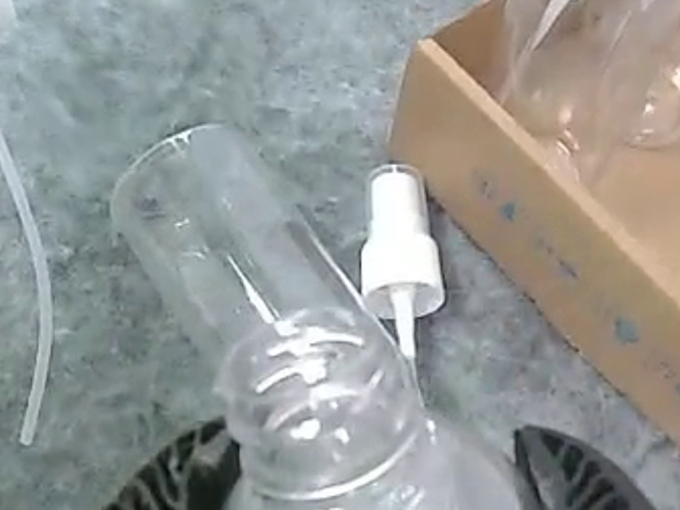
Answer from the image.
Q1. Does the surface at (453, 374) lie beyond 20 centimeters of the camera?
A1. Yep

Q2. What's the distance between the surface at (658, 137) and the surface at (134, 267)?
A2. 18.8 centimeters

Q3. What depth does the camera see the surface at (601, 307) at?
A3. 25.6 centimeters

